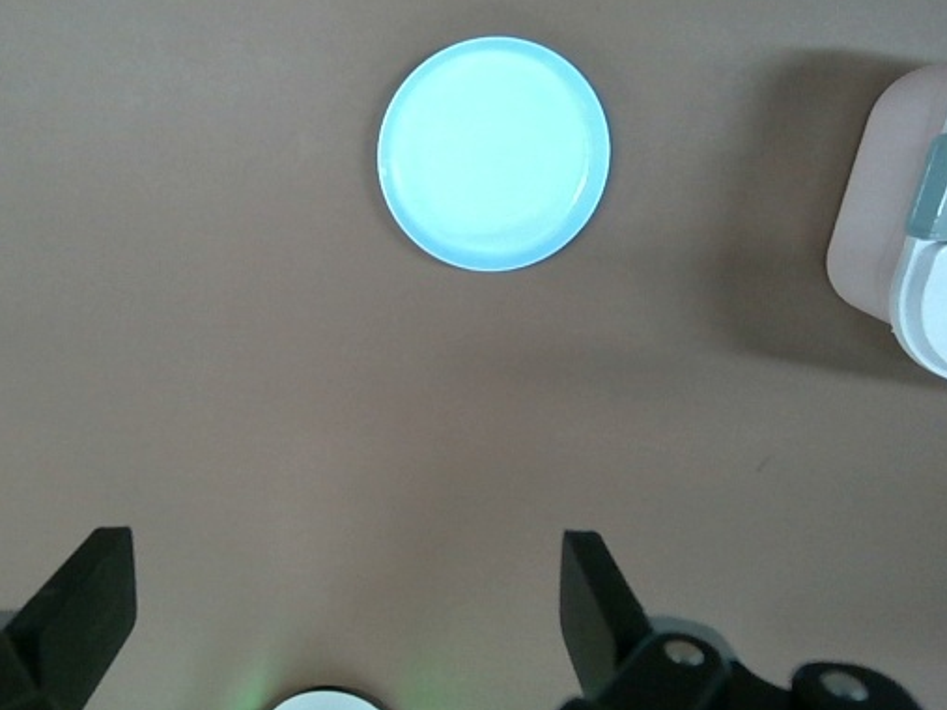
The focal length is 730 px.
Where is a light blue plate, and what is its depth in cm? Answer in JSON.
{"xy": [492, 139], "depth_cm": 58.7}
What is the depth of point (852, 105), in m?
0.574
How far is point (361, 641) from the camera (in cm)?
69.7
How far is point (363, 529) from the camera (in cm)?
67.1
